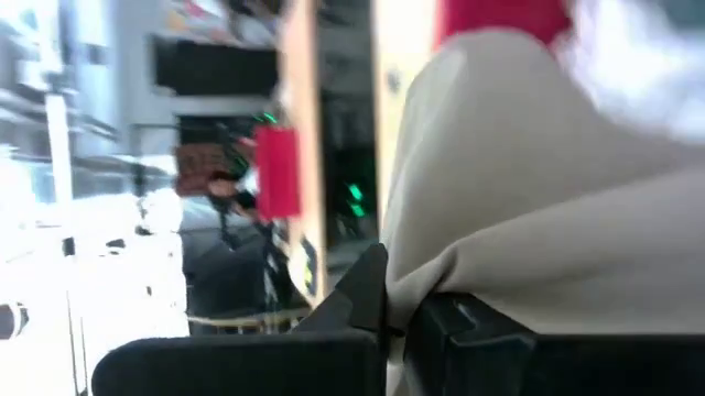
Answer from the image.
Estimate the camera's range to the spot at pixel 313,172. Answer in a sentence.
Seen from the camera, the spot at pixel 313,172 lies at a depth of 1.79 m.

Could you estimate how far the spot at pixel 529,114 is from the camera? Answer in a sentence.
The estimated depth of the spot at pixel 529,114 from the camera is 0.10 m.

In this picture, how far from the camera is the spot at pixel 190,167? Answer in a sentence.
The spot at pixel 190,167 is at a depth of 3.11 m.

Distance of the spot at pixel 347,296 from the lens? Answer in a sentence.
The camera sees the spot at pixel 347,296 at a depth of 0.07 m.

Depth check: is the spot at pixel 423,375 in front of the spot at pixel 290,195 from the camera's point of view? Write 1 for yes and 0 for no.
1

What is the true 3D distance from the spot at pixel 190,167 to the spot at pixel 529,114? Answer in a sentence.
Between the spot at pixel 190,167 and the spot at pixel 529,114, the distance is 3.37 m.

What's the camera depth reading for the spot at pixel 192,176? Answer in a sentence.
The estimated depth of the spot at pixel 192,176 from the camera is 3.11 m.

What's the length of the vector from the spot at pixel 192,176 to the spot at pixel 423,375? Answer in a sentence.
The estimated distance from the spot at pixel 423,375 to the spot at pixel 192,176 is 3.37 m.

